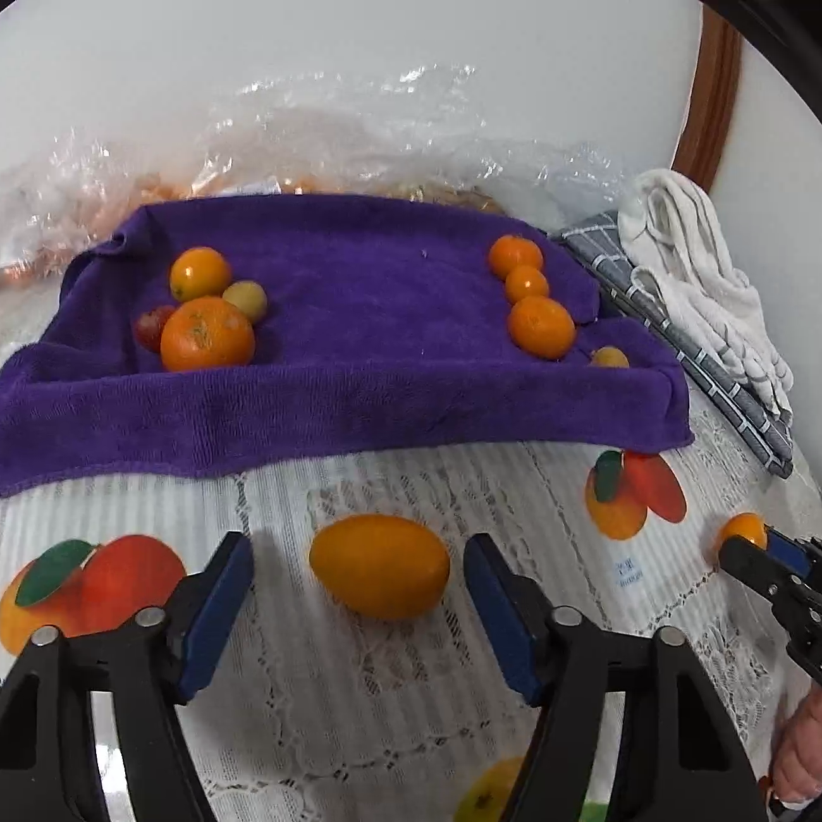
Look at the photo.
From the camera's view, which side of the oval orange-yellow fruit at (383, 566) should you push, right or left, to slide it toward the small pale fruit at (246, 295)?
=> right
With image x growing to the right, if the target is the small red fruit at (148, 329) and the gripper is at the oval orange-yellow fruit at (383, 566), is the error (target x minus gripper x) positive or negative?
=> negative
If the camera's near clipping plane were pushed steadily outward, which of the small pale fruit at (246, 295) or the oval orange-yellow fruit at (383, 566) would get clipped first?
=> the oval orange-yellow fruit
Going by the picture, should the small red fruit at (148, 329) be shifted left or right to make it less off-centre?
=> right
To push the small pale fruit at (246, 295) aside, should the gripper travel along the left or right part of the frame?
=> left
